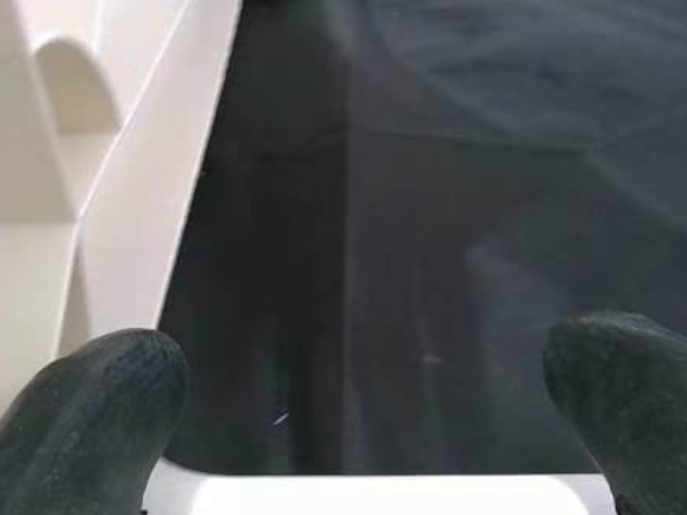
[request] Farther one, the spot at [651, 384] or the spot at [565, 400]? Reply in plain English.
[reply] My answer is the spot at [565, 400].
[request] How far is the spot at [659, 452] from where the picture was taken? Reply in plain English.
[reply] Close to 7.5 cm.
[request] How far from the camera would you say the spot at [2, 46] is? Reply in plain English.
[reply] About 8.5 cm from the camera.
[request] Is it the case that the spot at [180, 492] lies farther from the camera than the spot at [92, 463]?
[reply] Yep
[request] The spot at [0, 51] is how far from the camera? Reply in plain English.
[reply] Approximately 8.5 cm.
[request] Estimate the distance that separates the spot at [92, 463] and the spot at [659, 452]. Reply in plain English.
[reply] Best guess: 6.4 cm.
